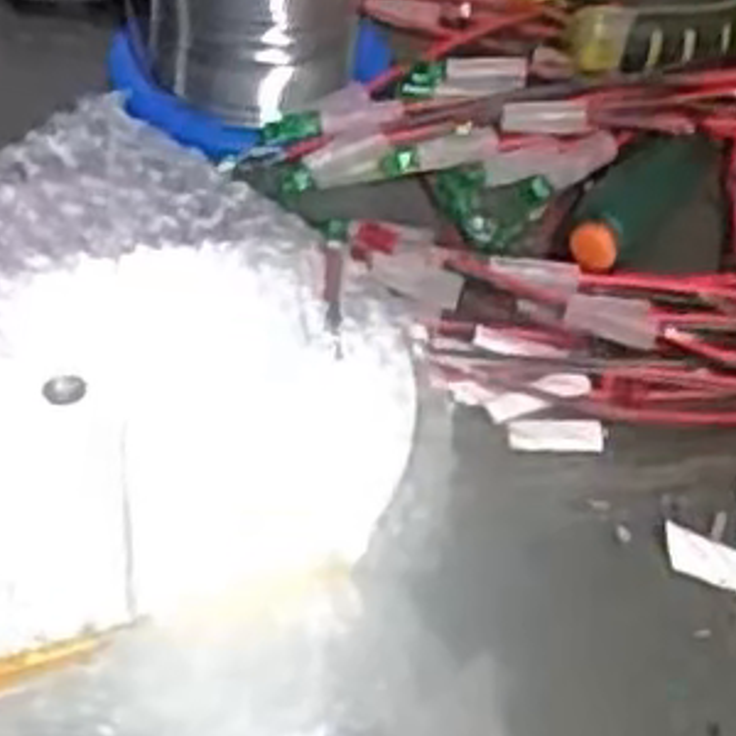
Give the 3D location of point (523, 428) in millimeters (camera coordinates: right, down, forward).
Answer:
(30, 11, 306)

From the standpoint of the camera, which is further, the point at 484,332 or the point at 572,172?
the point at 572,172

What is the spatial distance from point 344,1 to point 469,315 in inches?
3.15

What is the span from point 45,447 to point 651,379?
0.121m

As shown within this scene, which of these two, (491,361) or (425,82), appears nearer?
(491,361)

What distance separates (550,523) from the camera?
28.9cm

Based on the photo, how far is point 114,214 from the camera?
0.972 feet

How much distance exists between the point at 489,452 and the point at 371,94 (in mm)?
101

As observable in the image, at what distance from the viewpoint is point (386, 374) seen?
27.0 cm

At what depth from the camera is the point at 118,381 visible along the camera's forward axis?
27.0cm

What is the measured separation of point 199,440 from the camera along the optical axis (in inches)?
10.27

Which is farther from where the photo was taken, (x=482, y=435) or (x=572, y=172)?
(x=572, y=172)

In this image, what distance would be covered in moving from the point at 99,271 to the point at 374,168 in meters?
0.085

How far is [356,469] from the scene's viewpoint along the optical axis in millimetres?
255

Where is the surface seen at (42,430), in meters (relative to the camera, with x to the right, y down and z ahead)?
(-0.053, 0.010, 0.263)

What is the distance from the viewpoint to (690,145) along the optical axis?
1.174 ft

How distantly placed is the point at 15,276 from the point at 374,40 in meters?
0.134

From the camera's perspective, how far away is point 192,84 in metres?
0.355

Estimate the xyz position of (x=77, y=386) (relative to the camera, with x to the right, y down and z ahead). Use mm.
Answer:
(-49, 3, 269)

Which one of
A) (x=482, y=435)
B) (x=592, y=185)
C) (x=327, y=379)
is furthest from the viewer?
(x=592, y=185)

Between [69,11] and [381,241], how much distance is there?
4.58 inches

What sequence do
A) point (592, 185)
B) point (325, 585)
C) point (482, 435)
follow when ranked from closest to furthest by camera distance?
1. point (325, 585)
2. point (482, 435)
3. point (592, 185)

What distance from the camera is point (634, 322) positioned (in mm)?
319
